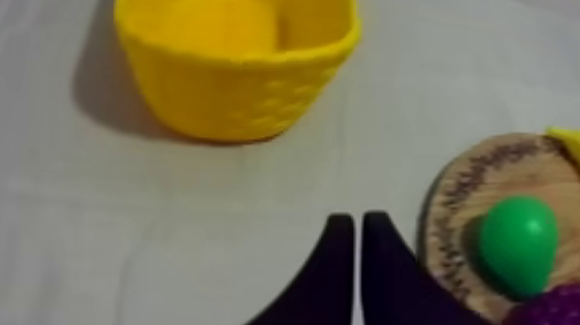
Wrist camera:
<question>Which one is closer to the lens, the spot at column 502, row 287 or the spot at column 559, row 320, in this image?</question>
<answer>the spot at column 559, row 320</answer>
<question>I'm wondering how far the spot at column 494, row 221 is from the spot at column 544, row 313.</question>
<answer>approximately 3.5 inches</answer>
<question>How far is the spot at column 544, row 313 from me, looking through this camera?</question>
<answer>approximately 14.2 inches</answer>
